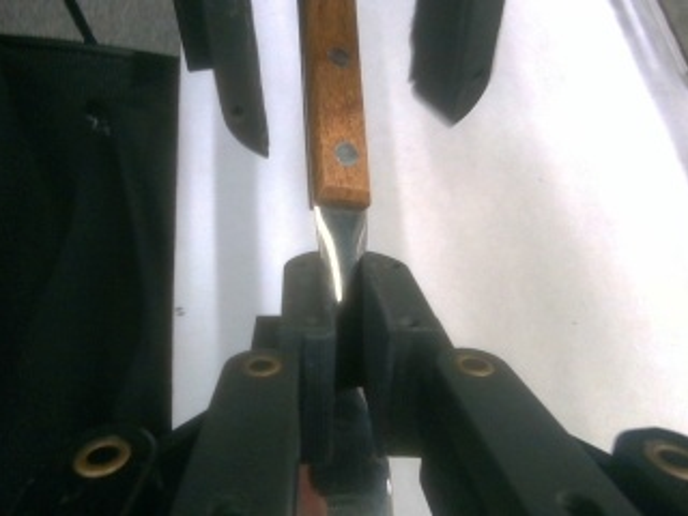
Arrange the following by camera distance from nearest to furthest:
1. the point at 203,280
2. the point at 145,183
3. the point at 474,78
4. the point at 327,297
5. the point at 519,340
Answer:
1. the point at 327,297
2. the point at 474,78
3. the point at 203,280
4. the point at 519,340
5. the point at 145,183

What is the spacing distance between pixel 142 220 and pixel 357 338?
0.130 m

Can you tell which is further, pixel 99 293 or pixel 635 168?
pixel 635 168

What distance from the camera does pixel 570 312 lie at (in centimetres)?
17.9

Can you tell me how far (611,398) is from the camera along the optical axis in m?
0.171

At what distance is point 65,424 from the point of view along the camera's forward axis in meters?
0.141

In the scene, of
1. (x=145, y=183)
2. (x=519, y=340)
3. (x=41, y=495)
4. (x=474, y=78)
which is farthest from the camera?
(x=145, y=183)

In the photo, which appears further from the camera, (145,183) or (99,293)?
(145,183)

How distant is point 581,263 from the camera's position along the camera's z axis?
0.614 feet

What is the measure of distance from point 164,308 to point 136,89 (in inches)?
7.43

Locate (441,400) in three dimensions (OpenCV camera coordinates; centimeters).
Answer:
(1.4, 2.0, 6.7)

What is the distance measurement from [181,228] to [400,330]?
102 mm

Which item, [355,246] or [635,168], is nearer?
[355,246]

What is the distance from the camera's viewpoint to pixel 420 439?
76mm

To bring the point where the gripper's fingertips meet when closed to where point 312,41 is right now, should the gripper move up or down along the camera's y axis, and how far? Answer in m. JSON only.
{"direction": "up", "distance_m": 0.049}

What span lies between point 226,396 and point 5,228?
5.37 inches

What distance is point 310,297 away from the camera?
0.083 meters

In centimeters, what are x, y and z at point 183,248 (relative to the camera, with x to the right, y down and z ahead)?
(-5.3, -0.3, 14.9)

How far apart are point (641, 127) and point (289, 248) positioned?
0.173 m

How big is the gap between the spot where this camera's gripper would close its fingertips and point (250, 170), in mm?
72

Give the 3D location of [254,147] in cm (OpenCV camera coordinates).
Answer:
(-1.9, -2.4, 9.9)

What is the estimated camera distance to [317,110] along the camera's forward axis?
8.7 cm

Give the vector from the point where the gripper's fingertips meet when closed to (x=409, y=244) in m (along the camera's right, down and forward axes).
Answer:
(0.025, -0.012, 0.059)

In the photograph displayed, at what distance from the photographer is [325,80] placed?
8.9cm

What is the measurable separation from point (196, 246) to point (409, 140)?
0.305ft

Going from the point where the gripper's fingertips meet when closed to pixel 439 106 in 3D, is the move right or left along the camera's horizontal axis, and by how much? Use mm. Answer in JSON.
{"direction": "right", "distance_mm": 25}

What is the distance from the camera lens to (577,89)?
22.0cm
